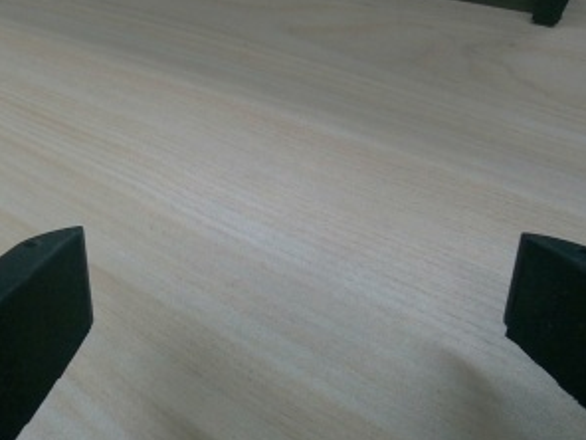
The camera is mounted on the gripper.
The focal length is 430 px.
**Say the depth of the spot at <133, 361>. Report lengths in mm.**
From the viewpoint of this photo, the spot at <133, 361> is 142 mm away.

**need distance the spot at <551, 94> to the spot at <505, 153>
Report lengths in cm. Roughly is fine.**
The distance of the spot at <551, 94> from the spot at <505, 153> is about 5 cm.

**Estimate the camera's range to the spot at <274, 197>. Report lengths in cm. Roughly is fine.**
The distance from the camera to the spot at <274, 197> is 19 cm.

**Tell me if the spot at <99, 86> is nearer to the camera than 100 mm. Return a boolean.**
false

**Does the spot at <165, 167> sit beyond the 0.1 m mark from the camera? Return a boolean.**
true

